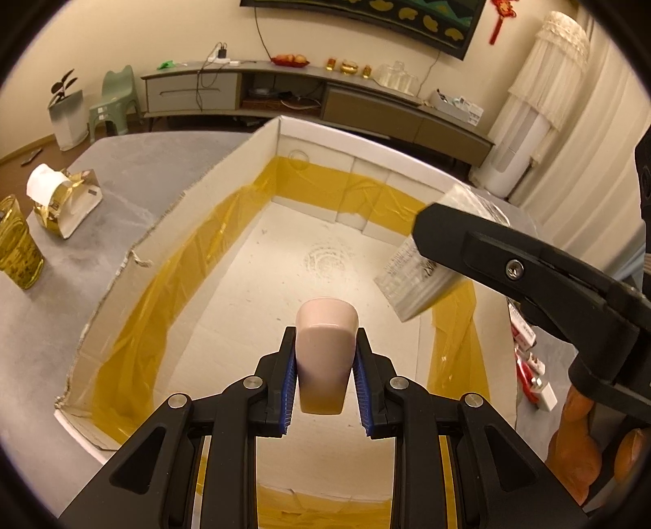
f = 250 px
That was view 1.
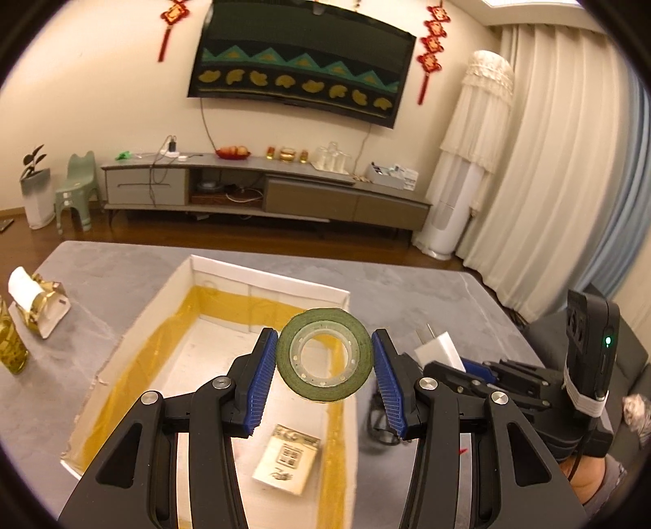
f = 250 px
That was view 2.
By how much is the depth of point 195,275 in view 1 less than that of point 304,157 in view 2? 57.4 inches
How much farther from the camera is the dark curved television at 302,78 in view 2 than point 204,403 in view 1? 45.2 inches
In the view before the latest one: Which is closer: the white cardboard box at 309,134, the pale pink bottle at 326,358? the pale pink bottle
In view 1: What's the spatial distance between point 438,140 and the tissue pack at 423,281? ~63.0 inches
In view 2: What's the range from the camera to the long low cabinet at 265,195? ~55.4 inches
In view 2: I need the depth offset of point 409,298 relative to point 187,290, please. ~9.4 inches
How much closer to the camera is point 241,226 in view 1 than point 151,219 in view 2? 47.8 inches
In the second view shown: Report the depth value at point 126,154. ~45.8 inches
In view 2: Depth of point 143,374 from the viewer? ~8.2 inches
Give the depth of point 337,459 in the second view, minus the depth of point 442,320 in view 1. -1.5 inches
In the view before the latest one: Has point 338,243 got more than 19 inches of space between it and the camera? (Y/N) N
